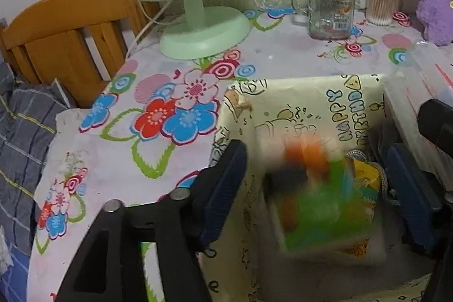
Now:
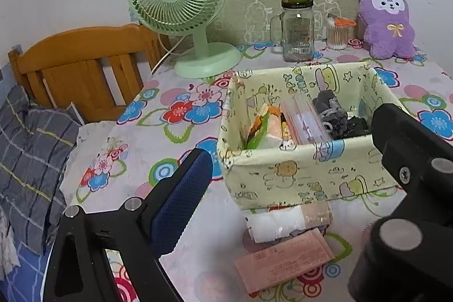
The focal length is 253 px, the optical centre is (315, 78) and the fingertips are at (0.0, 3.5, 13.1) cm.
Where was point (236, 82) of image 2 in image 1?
[238, 102]
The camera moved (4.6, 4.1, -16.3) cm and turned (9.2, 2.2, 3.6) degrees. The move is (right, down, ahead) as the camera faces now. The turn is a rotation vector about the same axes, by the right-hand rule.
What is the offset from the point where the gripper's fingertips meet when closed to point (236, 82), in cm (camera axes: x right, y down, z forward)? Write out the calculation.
Match in image 1: (238, 102)
Lens distortion: small
Corrected for the turn = (238, 102) rotated by (-9.2, -2.2, -3.6) degrees = (228, 150)
Parallax in y = 150 - 82 = 68 px
Pixels from centre = 150 - 78 = 72 px
Depth = (focal length * move down - pixels from centre * move ahead) / parallax = (253 * 4.1 - 72 * (-16.3)) / 68 = (1037.3 - (-1173.6)) / 68 = 2210.9 / 68 = 32.5 cm
Right of the camera ~ -10.5 cm
Down from the camera ~ 0.5 cm
From the fingertips = (right, down, depth) - fingertips = (-10.5, 0.5, 32.5) - (0.0, 3.5, 13.1) = (-10.5, -3.0, 19.4) cm
Is that point where the fingertips would close? no
